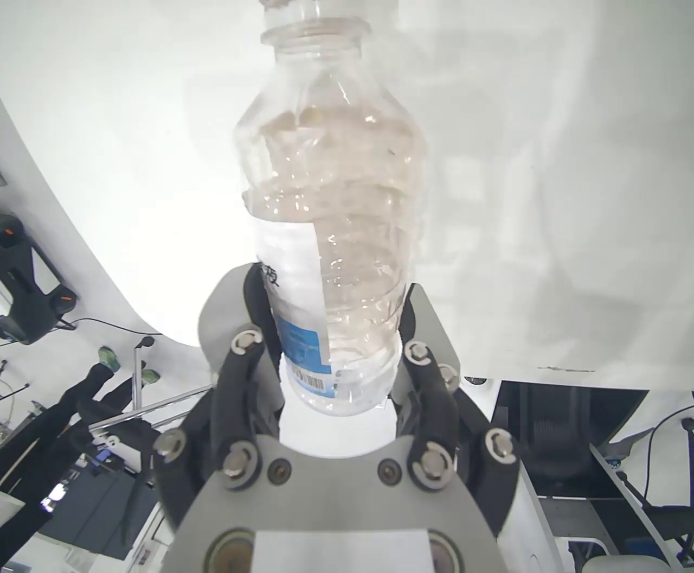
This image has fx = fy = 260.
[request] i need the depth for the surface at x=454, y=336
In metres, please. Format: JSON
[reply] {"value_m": 0.173}
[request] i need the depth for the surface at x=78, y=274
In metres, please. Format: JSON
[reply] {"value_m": 1.280}
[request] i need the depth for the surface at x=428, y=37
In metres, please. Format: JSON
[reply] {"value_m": 0.088}
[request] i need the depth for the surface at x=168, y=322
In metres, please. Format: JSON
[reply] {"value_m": 0.239}
